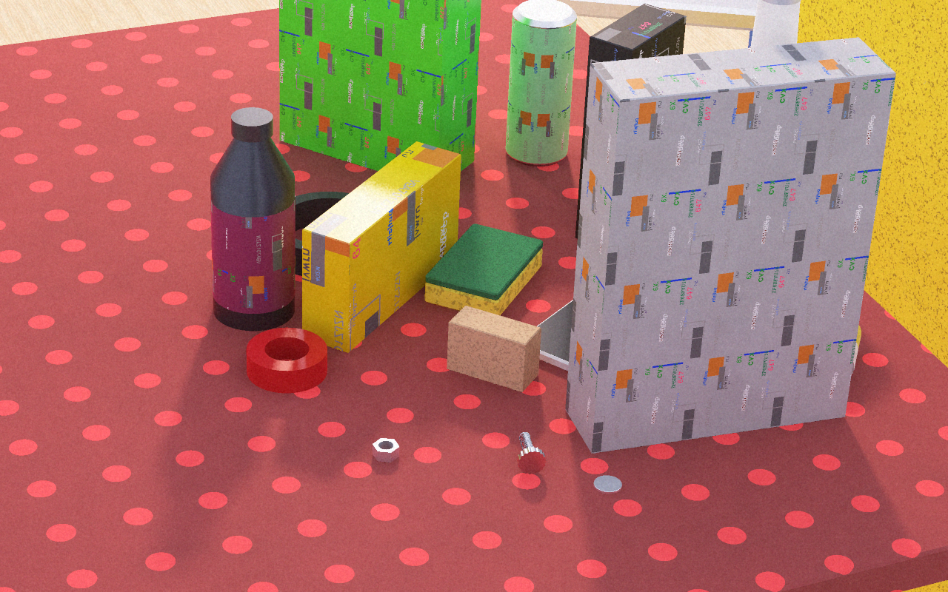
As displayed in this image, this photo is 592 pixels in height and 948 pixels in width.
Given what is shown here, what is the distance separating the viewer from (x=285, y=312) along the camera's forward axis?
1.72m

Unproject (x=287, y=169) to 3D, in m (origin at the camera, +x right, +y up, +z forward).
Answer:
(-0.135, 0.091, 1.674)

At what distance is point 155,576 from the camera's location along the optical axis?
1460mm

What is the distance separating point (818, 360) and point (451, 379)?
263 millimetres

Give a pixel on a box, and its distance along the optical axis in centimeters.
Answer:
(493, 348), 164.9 centimeters

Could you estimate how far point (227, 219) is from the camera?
1.67 m

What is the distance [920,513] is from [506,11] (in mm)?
838

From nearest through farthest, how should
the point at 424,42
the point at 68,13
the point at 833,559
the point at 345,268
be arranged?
the point at 833,559 < the point at 345,268 < the point at 424,42 < the point at 68,13

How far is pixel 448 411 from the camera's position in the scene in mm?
1631

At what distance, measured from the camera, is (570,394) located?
1622mm

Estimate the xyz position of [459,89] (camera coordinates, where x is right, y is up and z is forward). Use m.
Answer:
(-0.012, 0.169, 1.892)

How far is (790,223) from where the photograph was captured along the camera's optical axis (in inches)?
60.71

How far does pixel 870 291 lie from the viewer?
234.0 centimetres

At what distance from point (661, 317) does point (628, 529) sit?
5.69 inches

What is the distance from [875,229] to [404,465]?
881 millimetres

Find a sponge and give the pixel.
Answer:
(483, 270)

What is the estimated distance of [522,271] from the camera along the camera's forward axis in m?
1.77

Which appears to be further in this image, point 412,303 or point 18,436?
point 412,303

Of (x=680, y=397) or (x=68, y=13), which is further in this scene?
(x=68, y=13)
